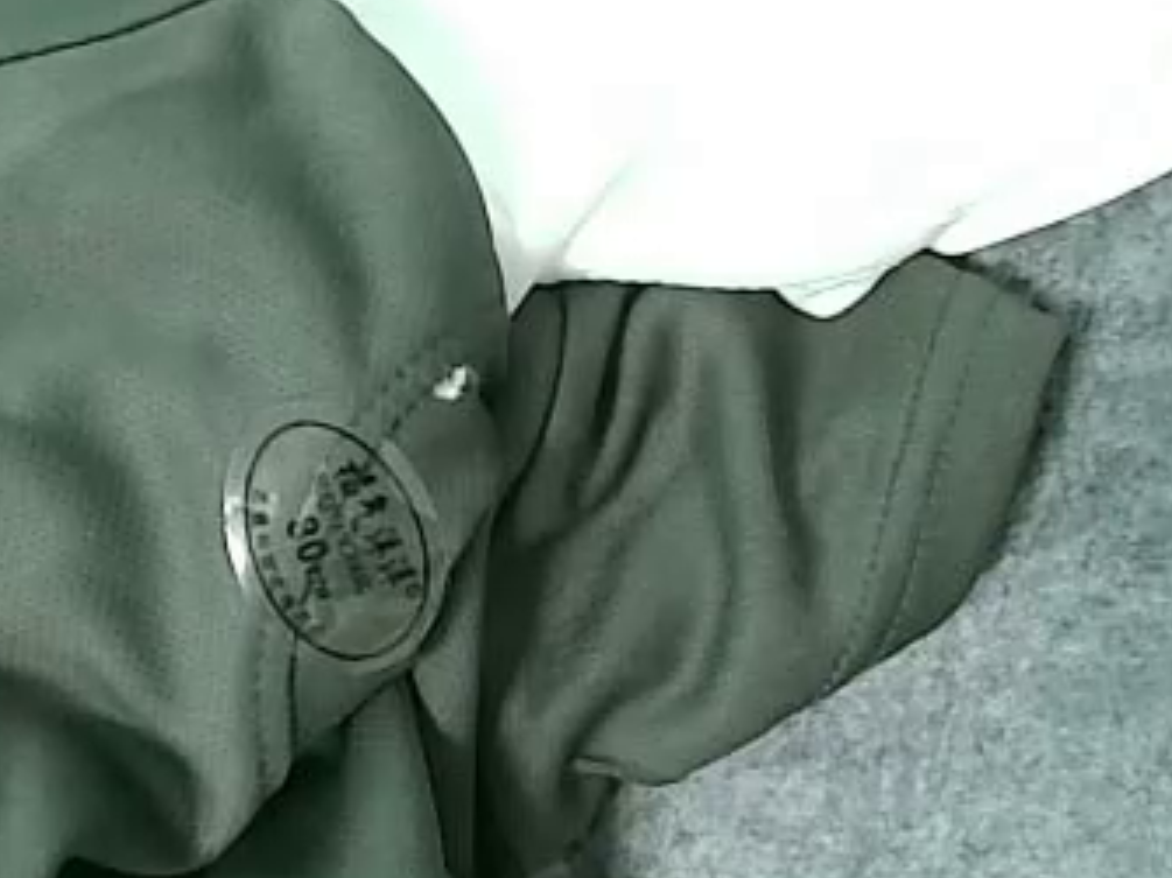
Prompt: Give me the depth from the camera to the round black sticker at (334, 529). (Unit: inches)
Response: About 7.9in.

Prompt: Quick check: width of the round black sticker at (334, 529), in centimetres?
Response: Looks like 3.0cm.

